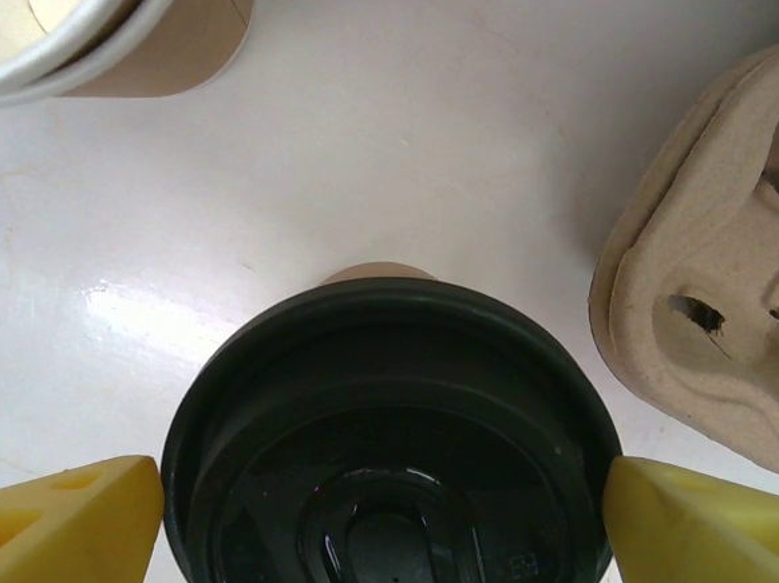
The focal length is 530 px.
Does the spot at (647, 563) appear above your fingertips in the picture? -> no
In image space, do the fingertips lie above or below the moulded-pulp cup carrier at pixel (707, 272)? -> below
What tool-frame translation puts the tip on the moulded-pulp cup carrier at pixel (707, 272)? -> right by 4.2 in, then up by 0.1 in, then forward by 3.5 in
